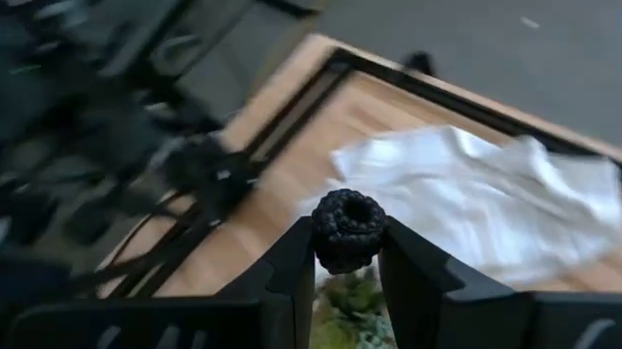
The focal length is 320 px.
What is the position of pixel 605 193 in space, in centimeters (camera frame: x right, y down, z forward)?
(34.8, 2.3, 36.9)

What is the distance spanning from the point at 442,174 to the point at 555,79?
130.9 centimetres

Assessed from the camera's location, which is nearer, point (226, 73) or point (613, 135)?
point (613, 135)

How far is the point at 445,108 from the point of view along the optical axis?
1.760 ft

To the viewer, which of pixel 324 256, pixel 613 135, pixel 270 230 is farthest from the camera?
pixel 613 135

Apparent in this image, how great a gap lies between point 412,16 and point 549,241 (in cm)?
186.7

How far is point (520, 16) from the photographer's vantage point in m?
1.579

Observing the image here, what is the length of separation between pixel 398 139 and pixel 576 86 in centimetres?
125.6

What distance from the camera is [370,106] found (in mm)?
615

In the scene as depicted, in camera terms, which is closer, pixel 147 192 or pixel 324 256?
pixel 324 256

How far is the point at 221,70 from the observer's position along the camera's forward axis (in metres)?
2.509

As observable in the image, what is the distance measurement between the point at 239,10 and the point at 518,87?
237.3 cm

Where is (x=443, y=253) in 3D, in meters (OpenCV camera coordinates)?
(0.031, 0.019, 0.075)

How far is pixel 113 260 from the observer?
73.7 cm

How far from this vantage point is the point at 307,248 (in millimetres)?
81

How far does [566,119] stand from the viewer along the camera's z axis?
49.82 inches

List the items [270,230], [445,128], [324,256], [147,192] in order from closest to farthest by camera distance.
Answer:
[324,256]
[147,192]
[445,128]
[270,230]

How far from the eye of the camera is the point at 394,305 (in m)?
0.084

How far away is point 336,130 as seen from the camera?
62.4 centimetres

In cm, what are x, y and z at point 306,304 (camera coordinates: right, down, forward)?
(-0.1, 3.2, 7.8)

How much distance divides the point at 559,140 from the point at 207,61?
8.831 ft

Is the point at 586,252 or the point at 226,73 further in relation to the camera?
the point at 226,73

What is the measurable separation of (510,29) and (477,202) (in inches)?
62.14
